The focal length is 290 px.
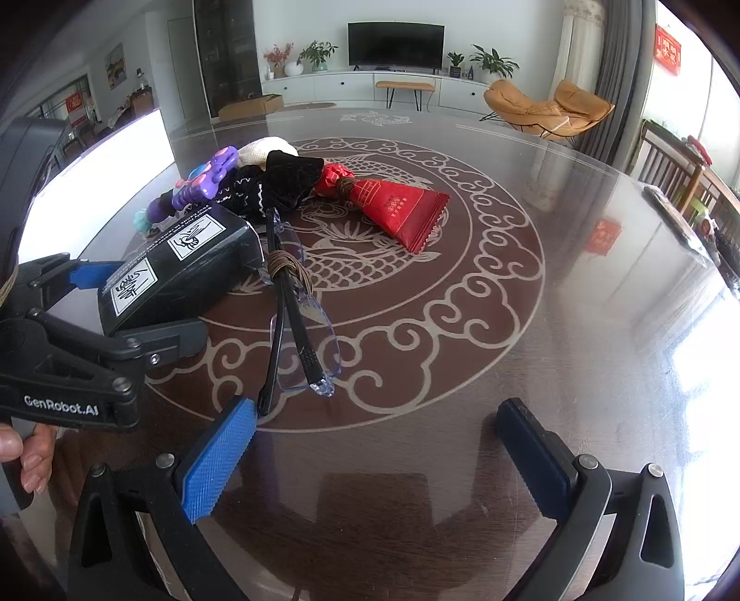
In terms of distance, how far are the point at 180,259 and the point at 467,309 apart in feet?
0.503

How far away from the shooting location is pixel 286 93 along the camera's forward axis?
6.973 feet

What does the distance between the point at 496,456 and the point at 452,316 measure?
7.4 centimetres

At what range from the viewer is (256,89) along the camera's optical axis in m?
2.121

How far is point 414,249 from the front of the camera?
0.168m

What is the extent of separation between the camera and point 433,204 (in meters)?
0.166

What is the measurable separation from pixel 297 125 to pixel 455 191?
291mm

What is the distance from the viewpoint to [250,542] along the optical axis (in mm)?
78

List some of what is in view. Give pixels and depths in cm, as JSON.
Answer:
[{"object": "box", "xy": [178, 273], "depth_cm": 11.3}]

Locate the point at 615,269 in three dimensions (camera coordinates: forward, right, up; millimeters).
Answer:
(175, 204, 39)

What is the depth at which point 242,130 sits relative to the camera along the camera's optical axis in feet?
1.205

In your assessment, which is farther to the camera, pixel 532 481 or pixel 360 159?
pixel 360 159

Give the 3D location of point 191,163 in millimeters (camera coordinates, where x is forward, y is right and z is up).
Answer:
(293, -258, 213)

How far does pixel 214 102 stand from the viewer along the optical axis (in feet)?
7.291

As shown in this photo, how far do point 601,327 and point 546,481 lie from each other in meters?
0.129

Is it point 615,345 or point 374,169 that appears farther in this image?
point 374,169

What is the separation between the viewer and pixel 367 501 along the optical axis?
3.64 inches

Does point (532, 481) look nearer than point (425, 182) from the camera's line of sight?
Yes
